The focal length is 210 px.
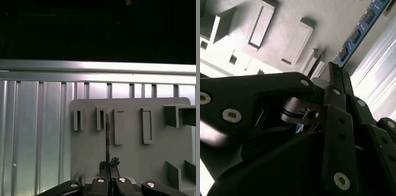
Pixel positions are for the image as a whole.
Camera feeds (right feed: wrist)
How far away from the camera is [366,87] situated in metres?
0.29

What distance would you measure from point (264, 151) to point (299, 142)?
1.5 cm

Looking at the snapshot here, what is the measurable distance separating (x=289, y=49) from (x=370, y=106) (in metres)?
0.14

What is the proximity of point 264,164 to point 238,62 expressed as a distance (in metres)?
0.24

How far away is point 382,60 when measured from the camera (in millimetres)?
263

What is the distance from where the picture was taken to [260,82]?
0.331 feet

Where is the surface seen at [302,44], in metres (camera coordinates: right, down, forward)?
(0.006, -0.063, 0.248)

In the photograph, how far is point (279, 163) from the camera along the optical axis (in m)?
0.07

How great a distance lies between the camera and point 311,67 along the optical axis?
0.828 ft

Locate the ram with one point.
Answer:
(370, 15)

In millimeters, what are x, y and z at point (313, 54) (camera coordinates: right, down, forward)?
(19, -51, 248)

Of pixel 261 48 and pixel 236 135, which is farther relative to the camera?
pixel 261 48

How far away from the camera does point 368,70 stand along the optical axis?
0.896 ft

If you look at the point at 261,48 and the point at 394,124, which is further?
the point at 261,48

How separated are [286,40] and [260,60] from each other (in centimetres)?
4.5

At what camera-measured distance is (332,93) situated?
0.12 metres

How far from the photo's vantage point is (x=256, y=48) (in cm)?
25.9

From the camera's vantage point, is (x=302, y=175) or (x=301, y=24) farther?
(x=301, y=24)
